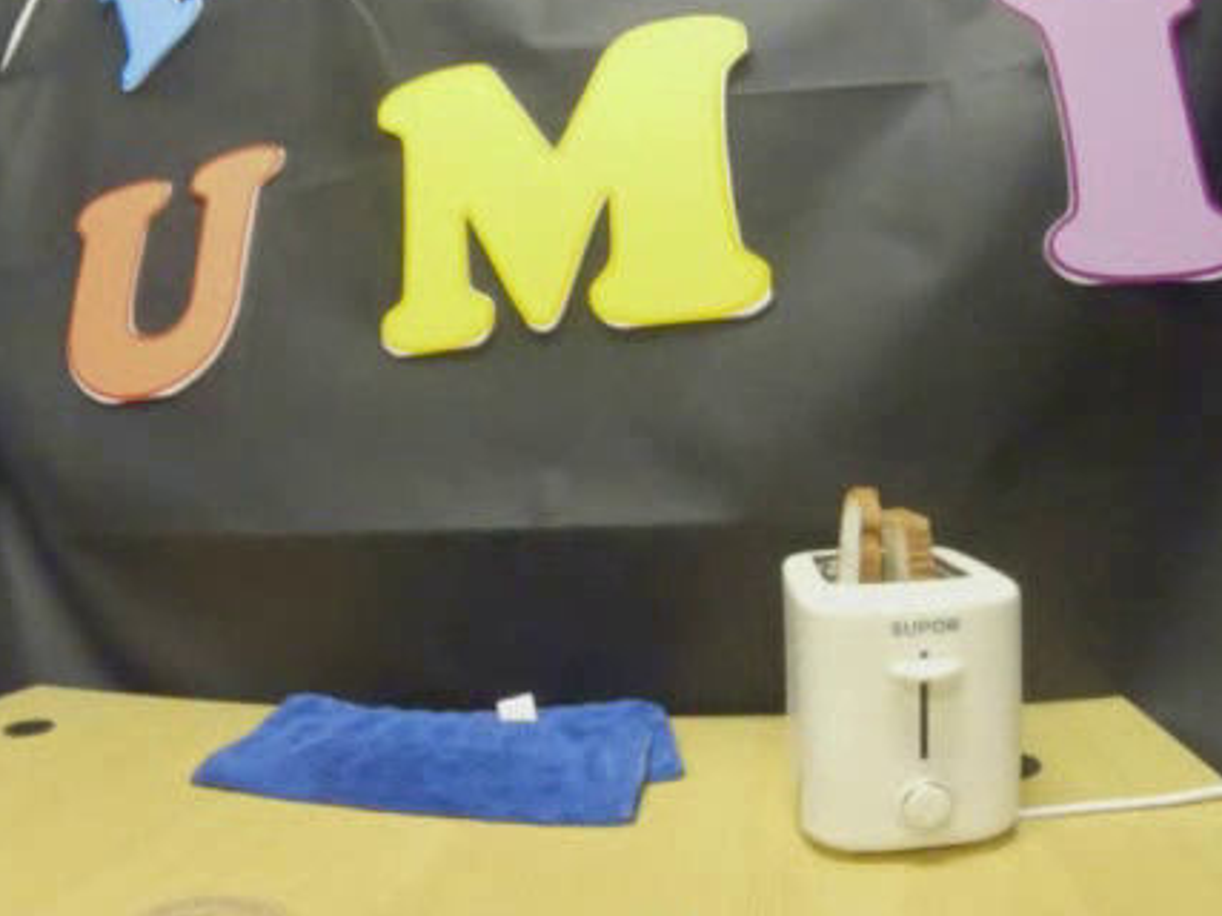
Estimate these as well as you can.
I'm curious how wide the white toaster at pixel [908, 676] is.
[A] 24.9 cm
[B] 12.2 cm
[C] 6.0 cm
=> B
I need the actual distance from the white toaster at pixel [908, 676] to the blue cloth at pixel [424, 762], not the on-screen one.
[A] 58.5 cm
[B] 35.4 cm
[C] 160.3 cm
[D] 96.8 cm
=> B
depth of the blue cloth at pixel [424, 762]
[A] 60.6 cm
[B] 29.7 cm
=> A
